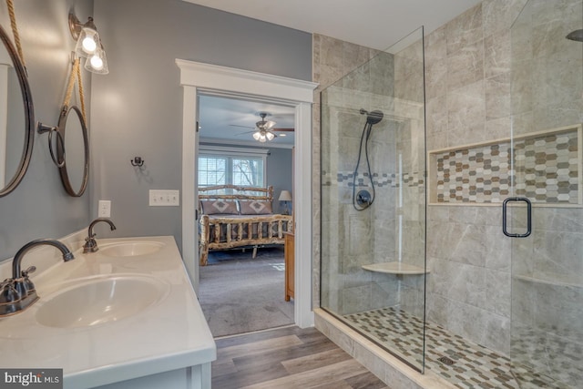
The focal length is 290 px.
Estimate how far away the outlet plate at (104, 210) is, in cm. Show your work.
Endpoints: (104, 200), (104, 217)
True size ≈ 12.3 cm
Apparent size = 217 − 200 = 17 px
Distance from the camera = focal length × true size / apparent size = 290 × 12.3 / 17 = 209.8 cm
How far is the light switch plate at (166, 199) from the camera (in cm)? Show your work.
Endpoints: (148, 197), (179, 197)
True size ≈ 22.9 cm
Apparent size = 179 − 148 = 31 px
Distance from the camera = focal length × true size / apparent size = 290 × 22.9 / 31 = 214.2 cm
